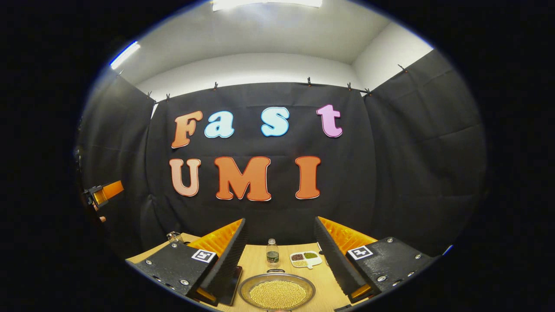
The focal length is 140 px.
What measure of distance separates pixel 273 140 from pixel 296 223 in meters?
0.620

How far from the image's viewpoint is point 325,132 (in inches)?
35.62

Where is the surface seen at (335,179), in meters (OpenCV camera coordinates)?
(0.372, 0.147, 0.846)

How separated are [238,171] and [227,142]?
0.743 ft

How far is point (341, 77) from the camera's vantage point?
1.349 metres

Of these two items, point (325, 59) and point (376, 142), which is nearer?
point (376, 142)

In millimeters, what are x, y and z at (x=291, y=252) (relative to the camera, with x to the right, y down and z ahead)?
(71, 593, 615)

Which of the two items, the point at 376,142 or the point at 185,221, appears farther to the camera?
the point at 376,142

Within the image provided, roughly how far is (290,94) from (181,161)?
970 mm

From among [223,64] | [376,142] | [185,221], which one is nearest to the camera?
[185,221]

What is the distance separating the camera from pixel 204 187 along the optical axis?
2.549ft

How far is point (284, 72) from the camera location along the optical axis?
1272 millimetres

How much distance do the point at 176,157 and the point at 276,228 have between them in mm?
888

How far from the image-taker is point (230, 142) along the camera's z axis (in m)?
0.842

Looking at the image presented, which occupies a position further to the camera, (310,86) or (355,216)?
(310,86)

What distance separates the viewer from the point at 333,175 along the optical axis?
2.788 ft

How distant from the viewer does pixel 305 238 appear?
77.1 cm

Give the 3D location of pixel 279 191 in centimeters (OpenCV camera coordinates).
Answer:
(0.9, 21.9, 82.0)

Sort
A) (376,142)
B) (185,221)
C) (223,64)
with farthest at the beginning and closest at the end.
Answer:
(223,64)
(376,142)
(185,221)

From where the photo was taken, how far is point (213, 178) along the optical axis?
2.601 ft

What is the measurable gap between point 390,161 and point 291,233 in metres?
0.878

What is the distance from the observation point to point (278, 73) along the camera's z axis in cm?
126.1

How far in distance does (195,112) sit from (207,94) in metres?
0.210
